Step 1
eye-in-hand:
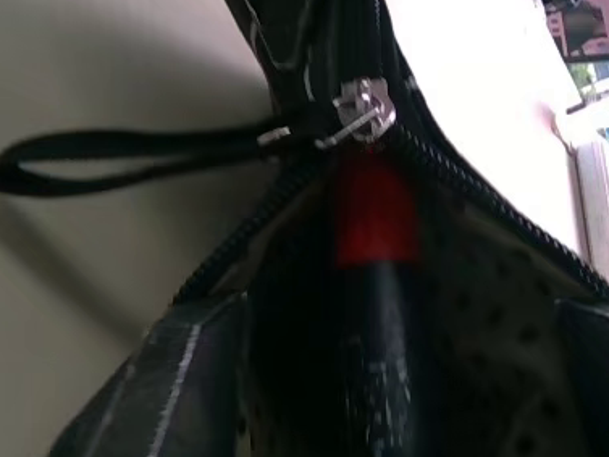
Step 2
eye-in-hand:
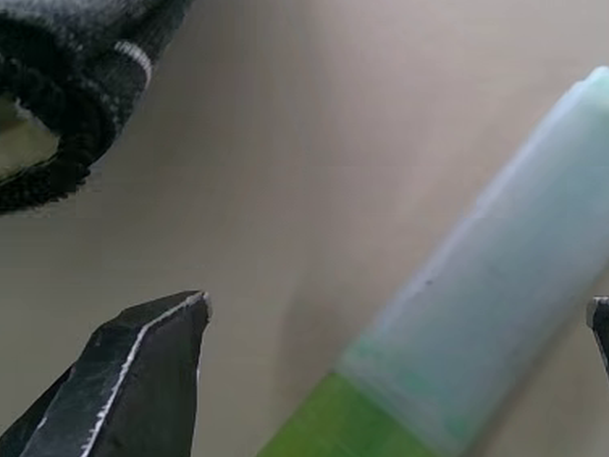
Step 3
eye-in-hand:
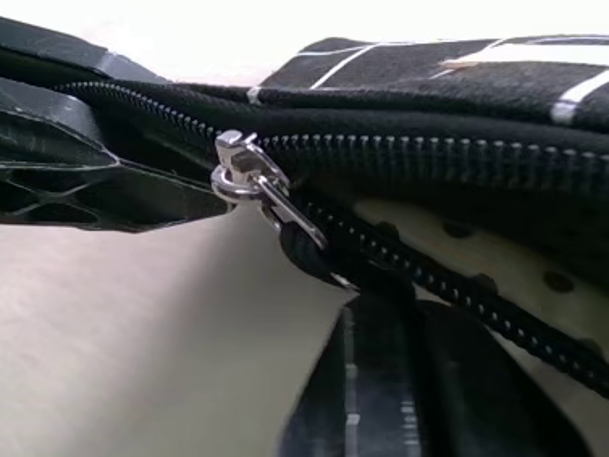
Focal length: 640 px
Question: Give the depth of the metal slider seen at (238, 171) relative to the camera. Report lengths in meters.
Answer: 0.090 meters

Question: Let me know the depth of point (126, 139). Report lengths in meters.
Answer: 0.099 meters

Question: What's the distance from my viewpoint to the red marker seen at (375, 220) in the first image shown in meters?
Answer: 0.106 meters

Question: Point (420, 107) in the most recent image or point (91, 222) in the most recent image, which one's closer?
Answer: Point (420, 107) in the most recent image

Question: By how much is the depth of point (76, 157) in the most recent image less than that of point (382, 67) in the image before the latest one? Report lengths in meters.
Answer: 0.046 meters

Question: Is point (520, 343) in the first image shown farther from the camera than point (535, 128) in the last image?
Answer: Yes

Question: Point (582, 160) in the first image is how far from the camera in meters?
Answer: 0.565 meters

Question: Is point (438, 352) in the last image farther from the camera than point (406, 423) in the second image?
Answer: No

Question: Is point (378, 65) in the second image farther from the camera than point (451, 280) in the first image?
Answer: Yes

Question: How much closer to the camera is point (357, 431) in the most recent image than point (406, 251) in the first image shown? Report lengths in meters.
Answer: 0.047 meters

